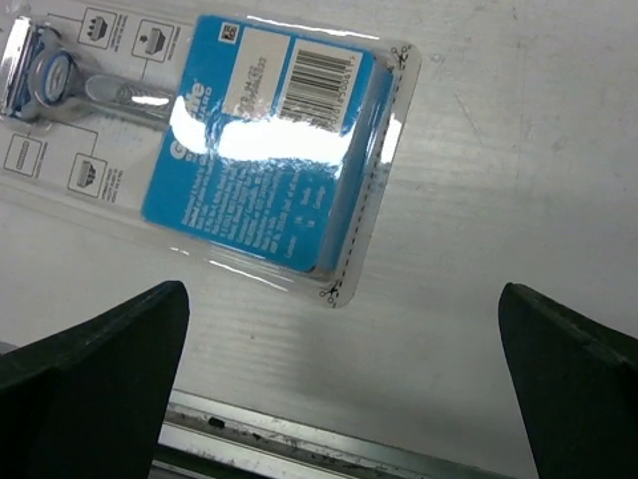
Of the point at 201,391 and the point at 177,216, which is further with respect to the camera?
the point at 201,391

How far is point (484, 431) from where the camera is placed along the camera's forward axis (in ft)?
0.604

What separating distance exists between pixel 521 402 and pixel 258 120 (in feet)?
0.403

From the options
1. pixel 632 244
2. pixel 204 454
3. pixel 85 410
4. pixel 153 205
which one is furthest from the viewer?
pixel 204 454

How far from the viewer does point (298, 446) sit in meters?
0.205

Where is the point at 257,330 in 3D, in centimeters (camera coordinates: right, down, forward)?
(-2.4, 3.5, 20.8)

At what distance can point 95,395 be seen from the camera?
3.92 inches

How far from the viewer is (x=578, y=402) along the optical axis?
0.314 feet

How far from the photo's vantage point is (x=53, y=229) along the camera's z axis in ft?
0.765

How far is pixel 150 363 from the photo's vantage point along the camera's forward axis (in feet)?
0.413

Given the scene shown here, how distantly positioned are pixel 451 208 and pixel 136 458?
0.127 m

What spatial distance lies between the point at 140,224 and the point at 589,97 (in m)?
0.180

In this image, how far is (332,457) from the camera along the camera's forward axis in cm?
20.1

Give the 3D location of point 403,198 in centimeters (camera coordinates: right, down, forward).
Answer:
(3.1, -1.5, 19.3)

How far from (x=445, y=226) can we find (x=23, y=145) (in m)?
0.189

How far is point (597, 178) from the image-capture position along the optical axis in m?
0.175

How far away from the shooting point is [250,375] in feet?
0.683

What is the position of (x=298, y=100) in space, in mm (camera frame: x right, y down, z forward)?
(-7, -48, 181)

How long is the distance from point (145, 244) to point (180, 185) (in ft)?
0.136

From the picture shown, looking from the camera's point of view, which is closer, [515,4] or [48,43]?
[515,4]

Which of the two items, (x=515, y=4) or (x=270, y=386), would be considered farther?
(x=270, y=386)

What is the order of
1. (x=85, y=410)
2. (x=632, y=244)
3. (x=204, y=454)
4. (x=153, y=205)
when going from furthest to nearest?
(x=204, y=454) → (x=153, y=205) → (x=632, y=244) → (x=85, y=410)

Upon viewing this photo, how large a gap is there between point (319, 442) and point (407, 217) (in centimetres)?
9.1
